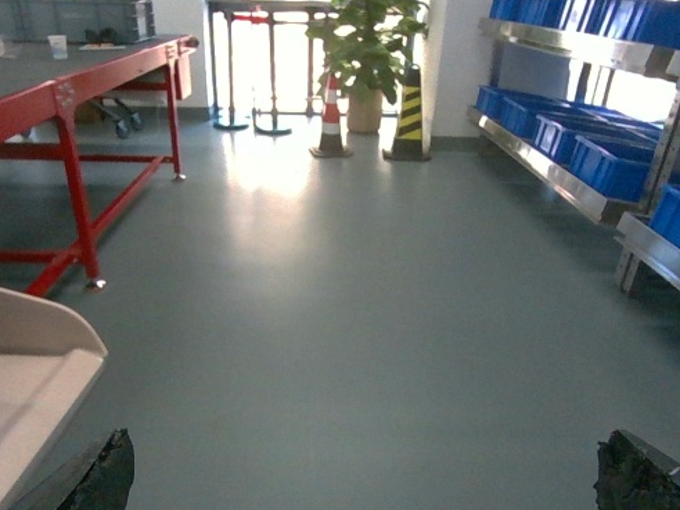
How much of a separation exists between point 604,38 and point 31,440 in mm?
2476

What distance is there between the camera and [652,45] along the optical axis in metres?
2.00

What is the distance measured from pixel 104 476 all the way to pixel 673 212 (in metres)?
2.08

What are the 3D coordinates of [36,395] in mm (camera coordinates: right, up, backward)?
(-159, -73, -275)

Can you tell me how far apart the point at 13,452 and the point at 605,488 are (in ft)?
0.92

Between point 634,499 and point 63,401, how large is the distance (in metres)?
0.26

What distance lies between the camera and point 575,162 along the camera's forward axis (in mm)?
2454

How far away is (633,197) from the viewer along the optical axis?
7.245ft

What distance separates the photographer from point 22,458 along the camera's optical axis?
0.875 feet

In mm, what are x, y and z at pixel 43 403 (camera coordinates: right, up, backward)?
(-153, -77, -271)

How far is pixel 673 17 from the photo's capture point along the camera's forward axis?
195.9 centimetres

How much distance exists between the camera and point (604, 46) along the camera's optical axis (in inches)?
87.66

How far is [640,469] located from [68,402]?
0.866 ft

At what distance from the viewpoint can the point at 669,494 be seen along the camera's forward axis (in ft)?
0.26

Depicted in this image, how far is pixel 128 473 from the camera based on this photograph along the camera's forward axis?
0.10 meters

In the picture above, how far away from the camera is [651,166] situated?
210.2 cm

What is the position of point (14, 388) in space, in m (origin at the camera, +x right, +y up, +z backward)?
(-0.164, -0.067, -0.264)
